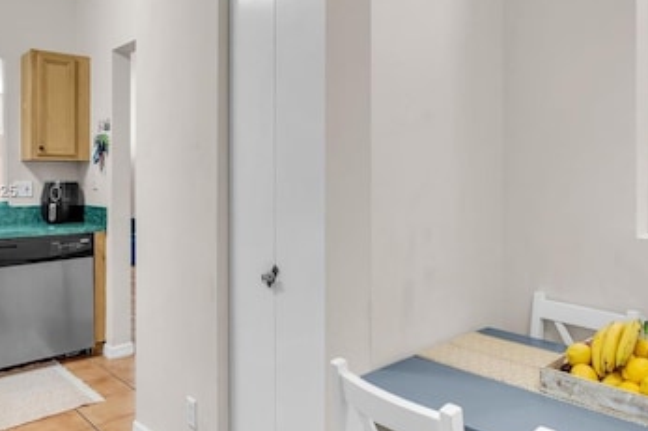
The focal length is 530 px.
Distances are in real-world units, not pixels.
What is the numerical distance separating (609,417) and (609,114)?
3.17 feet

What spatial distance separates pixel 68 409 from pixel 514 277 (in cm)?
263

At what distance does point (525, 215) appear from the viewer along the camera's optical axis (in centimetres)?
191

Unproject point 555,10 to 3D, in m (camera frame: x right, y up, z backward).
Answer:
(0.82, 0.72, -1.78)

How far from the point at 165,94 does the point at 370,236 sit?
4.65 feet

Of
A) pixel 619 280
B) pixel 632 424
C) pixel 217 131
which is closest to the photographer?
pixel 632 424

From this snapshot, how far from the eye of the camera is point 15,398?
3393mm

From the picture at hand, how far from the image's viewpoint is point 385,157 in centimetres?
155

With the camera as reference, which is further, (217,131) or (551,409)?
(217,131)

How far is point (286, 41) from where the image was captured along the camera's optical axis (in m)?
1.87

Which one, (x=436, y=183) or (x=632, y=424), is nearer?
(x=632, y=424)

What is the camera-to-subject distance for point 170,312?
251cm

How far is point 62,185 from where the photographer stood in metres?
4.28

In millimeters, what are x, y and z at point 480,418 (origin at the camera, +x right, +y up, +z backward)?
(368, -471, -1232)

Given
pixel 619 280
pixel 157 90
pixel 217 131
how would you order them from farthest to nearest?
pixel 157 90 > pixel 217 131 > pixel 619 280

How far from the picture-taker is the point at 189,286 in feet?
7.75

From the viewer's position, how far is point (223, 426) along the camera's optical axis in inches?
87.3

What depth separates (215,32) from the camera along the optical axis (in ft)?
7.00

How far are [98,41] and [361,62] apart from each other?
320 cm

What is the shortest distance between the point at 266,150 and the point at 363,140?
551 mm

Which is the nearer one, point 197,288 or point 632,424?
point 632,424

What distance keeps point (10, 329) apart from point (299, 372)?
8.89 ft

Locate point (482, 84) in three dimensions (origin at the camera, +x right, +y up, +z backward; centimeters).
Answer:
(58, 47, -186)
